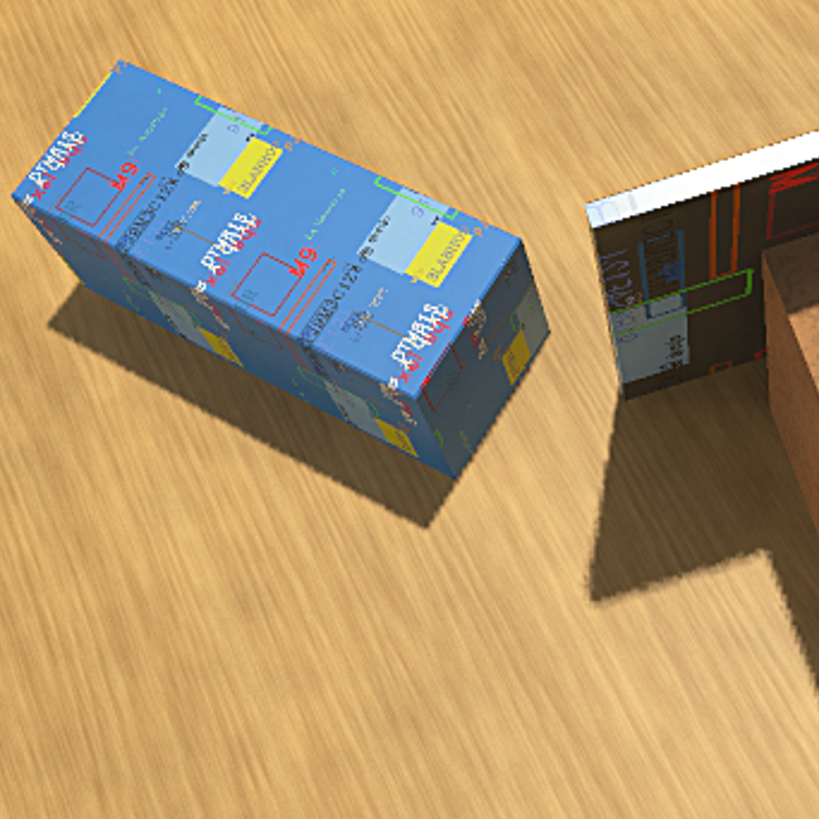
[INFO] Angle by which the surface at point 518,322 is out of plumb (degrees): 0
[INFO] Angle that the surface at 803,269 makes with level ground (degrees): 0
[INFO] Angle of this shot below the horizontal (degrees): 62
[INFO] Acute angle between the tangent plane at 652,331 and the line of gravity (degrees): 10
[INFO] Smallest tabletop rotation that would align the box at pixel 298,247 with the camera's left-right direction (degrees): 33
